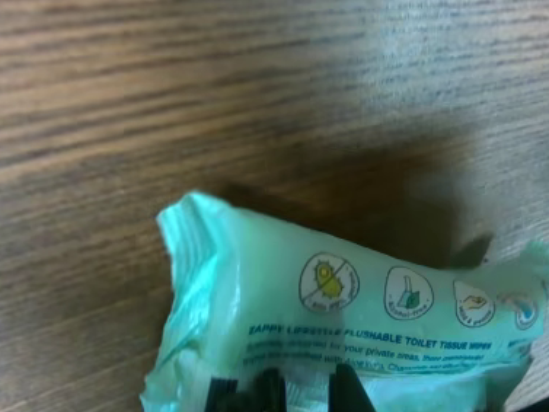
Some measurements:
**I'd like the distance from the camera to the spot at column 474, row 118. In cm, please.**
The depth is 13.5 cm.

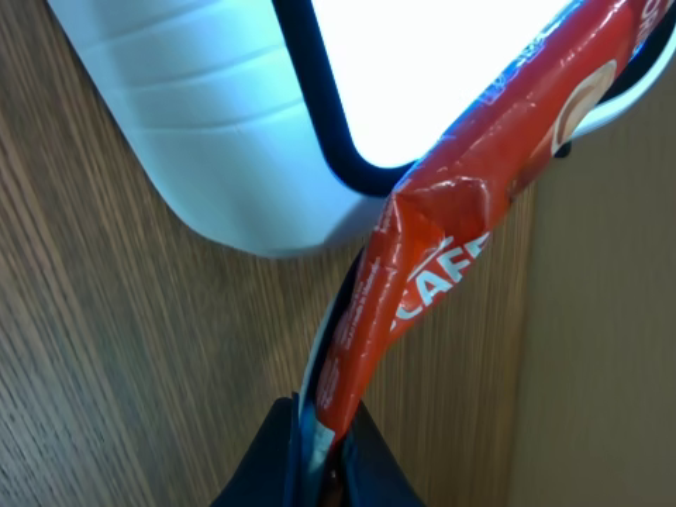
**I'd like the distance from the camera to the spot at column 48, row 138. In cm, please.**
The depth is 11.4 cm.

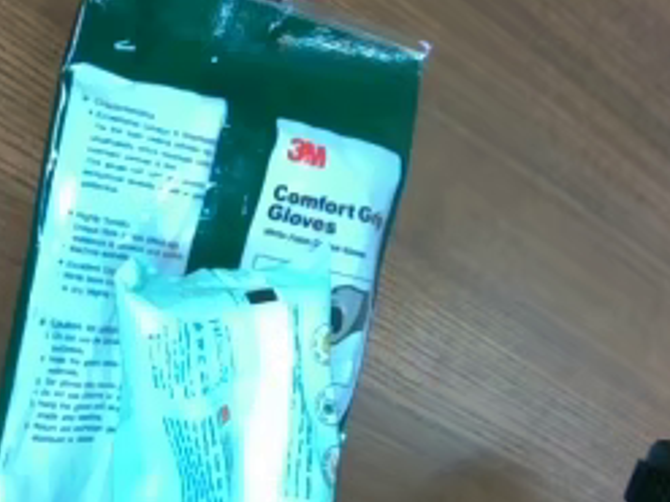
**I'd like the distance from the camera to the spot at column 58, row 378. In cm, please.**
The depth is 26.0 cm.

